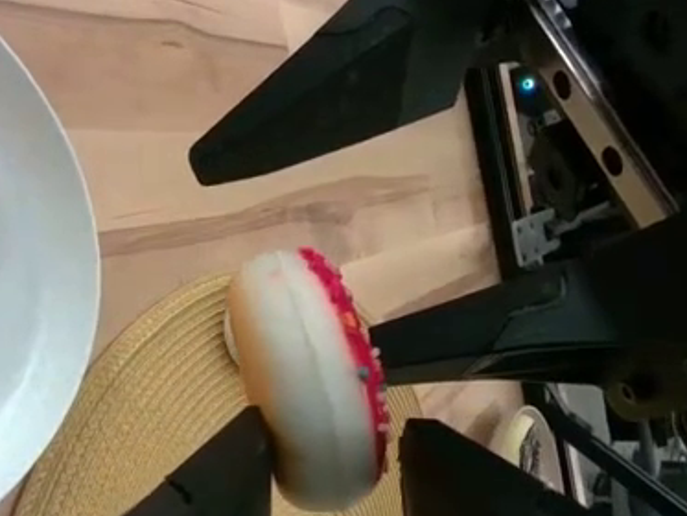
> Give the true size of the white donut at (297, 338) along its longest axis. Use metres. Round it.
about 0.04 metres
